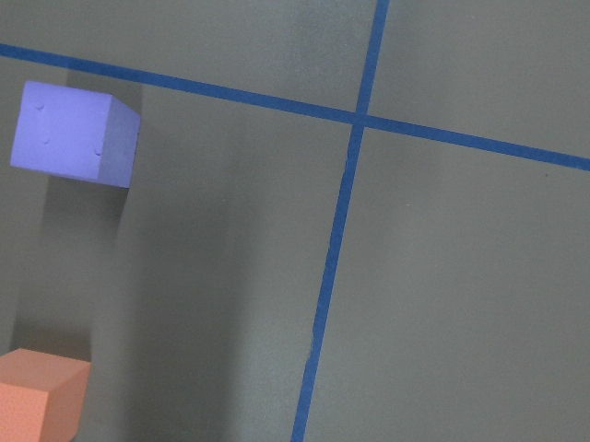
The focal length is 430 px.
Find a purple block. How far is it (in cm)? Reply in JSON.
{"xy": [76, 133], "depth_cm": 29.4}
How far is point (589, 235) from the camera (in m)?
0.36
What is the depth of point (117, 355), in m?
0.35
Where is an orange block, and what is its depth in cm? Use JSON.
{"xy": [41, 384], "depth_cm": 29.9}
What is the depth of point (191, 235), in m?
0.36
